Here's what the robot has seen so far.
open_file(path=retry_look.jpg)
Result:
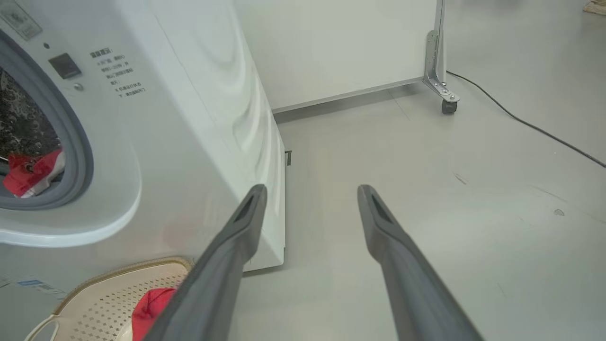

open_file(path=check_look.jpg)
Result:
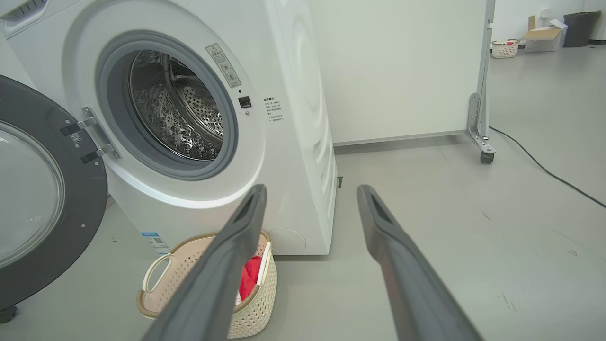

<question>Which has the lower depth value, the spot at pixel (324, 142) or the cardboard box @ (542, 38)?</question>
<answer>The spot at pixel (324, 142)</answer>
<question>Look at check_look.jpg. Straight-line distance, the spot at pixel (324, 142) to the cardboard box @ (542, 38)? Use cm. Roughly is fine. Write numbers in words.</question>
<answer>Two hundred seventy-three centimetres</answer>
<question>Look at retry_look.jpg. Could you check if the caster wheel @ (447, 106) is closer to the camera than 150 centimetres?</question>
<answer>Yep</answer>
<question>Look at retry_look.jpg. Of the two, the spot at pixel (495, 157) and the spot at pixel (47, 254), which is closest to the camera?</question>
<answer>The spot at pixel (47, 254)</answer>
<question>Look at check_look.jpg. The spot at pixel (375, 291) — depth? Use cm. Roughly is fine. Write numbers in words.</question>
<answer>Fifty-one centimetres</answer>
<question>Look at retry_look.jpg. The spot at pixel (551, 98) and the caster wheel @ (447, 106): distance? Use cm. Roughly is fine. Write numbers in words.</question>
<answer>Twenty-nine centimetres</answer>
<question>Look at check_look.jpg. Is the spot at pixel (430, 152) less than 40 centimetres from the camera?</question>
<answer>Nope</answer>
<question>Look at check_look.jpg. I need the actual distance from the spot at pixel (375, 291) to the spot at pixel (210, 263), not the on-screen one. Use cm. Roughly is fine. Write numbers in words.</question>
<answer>Fifty-four centimetres</answer>
